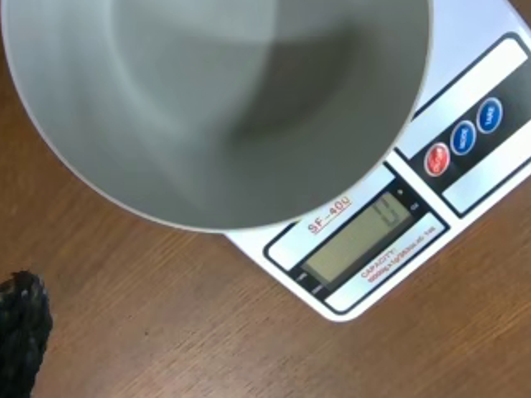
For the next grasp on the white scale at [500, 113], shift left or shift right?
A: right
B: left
A
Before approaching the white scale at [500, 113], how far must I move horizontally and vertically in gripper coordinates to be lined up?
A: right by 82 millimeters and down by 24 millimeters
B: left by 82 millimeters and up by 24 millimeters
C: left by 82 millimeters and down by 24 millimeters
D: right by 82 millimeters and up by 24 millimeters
A
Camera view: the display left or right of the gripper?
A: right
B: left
A
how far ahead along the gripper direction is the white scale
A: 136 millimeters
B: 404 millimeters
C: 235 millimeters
A
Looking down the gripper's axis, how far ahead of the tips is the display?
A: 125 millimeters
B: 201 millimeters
A
